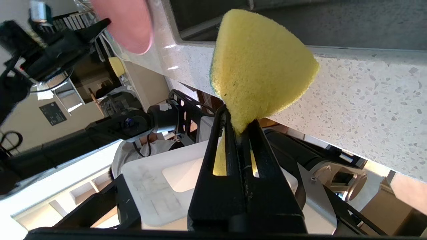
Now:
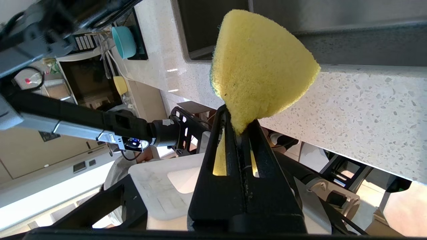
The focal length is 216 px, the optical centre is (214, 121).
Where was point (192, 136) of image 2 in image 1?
[192, 121]
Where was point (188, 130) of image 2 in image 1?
[187, 114]
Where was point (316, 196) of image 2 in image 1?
[321, 184]
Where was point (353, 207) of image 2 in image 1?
[360, 182]
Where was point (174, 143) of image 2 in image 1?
[174, 128]
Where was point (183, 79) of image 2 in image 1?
[176, 62]
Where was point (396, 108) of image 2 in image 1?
[420, 106]
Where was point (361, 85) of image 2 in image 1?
[377, 75]
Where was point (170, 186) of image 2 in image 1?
[165, 184]
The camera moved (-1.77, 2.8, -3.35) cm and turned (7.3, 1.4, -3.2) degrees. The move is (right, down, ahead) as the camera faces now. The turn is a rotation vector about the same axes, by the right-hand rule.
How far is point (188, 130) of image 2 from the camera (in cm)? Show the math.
Match in image 1: (187, 114)
Lens distortion: small
Corrected for the turn = (187, 114) rotated by (-7.3, -1.4, 3.2) degrees = (181, 140)
Shift in y = 140 - 130 = 10 px
Pixels from centre = 140 - 121 = 19 px
Depth = (focal length * move down - pixels from centre * move ahead) / shift = (216 * 2.8 - 19 * (-3.35)) / 10 = (604.8 - (-63.65)) / 10 = 668.45 / 10 = 66.8 cm
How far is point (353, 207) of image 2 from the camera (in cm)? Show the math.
Match in image 1: (360, 182)
Lens distortion: small
Corrected for the turn = (360, 182) rotated by (-7.3, -1.4, 3.2) degrees = (355, 220)
Shift in y = 220 - 207 = 13 px
Pixels from centre = 220 - 121 = 99 px
Depth = (focal length * move down - pixels from centre * move ahead) / shift = (216 * 2.8 - 99 * (-3.35)) / 13 = (604.8 - (-331.65)) / 13 = 936.45 / 13 = 72.0 cm
